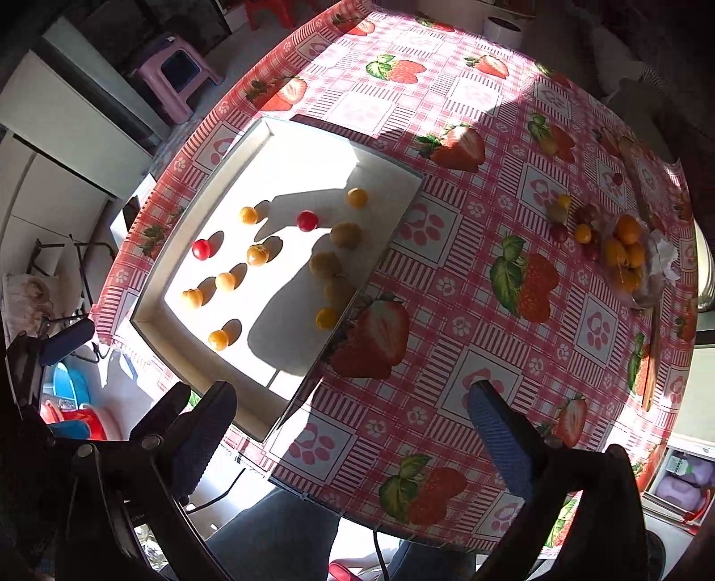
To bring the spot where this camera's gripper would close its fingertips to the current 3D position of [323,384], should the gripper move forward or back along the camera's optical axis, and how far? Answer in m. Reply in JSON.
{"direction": "forward", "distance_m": 0.116}

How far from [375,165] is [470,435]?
0.926 feet

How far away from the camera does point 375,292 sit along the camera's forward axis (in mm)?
252

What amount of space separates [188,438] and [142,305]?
0.849ft

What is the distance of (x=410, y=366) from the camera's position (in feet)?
0.79

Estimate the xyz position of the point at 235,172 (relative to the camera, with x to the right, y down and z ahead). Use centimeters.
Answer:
(-13.6, -15.6, 27.6)

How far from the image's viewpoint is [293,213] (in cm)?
26.5

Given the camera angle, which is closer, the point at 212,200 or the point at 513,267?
the point at 513,267

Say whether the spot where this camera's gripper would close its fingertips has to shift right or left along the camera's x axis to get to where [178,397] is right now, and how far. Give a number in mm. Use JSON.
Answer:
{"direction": "left", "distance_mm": 93}

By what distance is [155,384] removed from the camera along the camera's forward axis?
256 mm

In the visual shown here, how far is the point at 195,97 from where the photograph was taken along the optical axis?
101.0 centimetres

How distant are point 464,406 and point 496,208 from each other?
20.4 centimetres

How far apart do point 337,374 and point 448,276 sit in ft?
0.45

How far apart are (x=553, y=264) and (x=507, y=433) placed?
0.25 metres

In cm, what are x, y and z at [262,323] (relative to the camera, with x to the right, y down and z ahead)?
(-8.4, 1.8, 25.3)

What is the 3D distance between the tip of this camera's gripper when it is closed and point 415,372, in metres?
0.13

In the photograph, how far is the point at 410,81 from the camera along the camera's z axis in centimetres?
28.2

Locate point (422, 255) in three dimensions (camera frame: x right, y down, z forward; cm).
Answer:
(6.8, -4.7, 25.2)

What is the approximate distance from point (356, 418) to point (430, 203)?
0.22 meters

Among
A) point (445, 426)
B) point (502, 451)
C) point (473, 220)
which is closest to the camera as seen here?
point (502, 451)

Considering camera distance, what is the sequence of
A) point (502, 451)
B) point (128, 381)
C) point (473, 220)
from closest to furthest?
point (502, 451) < point (473, 220) < point (128, 381)

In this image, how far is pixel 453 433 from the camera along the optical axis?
0.748 ft

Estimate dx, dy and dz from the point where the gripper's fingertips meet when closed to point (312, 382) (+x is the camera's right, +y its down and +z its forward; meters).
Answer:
(-0.037, 0.036, 0.117)

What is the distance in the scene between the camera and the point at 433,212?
0.26 metres

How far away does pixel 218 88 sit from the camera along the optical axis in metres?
1.00

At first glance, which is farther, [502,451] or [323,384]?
[323,384]
